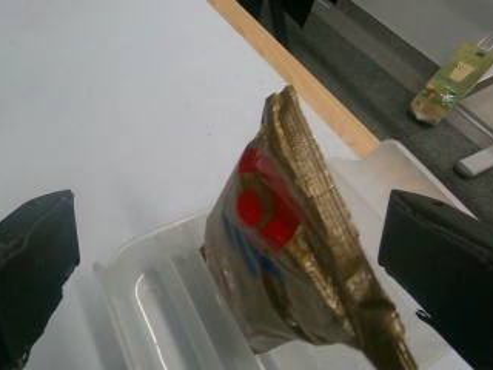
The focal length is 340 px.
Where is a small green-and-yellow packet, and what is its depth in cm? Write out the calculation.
Position in the image: (452, 80)
Edges: (445, 63), (472, 89)
Span in pixels = √((472 − 445)² + (89 − 63)²) = 37 px
Actual span ≈ 13.8 cm
Distance = focal length × actual span ÷ span in pixels = 340 × 13.8 ÷ 37 = 126.8 cm
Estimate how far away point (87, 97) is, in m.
0.38
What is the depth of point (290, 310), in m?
0.14
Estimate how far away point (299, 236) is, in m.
0.12
